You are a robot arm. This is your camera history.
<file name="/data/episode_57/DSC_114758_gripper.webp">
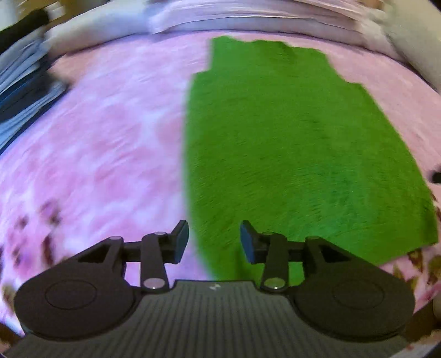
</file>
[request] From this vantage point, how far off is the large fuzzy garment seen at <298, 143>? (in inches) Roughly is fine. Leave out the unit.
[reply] 9
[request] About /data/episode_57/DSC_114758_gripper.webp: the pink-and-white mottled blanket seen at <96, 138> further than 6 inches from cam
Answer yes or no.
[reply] Yes.
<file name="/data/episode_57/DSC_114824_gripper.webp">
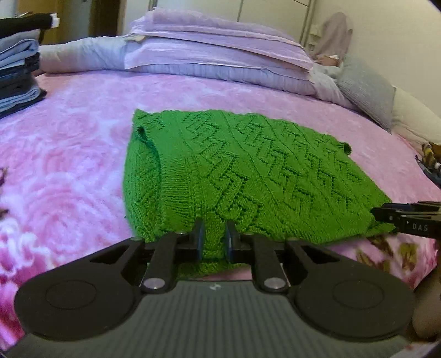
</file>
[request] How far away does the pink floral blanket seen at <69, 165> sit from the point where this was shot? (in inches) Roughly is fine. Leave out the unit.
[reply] 8
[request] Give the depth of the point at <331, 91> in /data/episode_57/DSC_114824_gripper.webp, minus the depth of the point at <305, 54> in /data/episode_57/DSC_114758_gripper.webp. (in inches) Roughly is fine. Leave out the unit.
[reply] 16
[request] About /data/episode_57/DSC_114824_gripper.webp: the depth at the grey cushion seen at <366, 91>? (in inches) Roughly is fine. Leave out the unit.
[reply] 31
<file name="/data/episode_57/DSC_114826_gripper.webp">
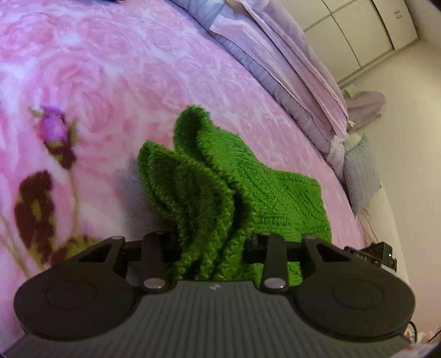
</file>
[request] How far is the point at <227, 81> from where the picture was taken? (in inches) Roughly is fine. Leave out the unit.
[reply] 17
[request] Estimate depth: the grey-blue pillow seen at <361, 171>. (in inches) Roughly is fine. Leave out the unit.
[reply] 40
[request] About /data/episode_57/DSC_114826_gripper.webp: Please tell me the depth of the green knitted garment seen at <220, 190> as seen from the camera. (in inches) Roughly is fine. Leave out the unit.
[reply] 4
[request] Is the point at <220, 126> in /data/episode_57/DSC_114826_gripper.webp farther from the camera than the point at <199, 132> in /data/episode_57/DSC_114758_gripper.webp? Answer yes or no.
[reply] Yes.
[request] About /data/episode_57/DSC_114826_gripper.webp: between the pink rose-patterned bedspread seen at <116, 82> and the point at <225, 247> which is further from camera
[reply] pink rose-patterned bedspread seen at <116, 82>
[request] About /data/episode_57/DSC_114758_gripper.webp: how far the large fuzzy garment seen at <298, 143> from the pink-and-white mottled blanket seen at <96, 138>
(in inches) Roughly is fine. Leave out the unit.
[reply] 11
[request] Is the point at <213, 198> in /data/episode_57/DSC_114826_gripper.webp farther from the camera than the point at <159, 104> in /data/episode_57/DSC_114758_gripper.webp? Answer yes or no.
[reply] No.
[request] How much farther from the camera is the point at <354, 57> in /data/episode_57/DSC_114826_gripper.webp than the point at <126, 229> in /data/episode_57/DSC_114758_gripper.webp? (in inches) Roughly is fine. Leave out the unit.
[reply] 59
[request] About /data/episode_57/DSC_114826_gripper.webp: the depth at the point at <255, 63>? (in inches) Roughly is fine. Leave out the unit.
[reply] 23
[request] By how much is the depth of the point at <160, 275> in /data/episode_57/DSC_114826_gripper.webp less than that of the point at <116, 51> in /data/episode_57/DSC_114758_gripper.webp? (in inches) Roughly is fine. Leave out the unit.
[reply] 16
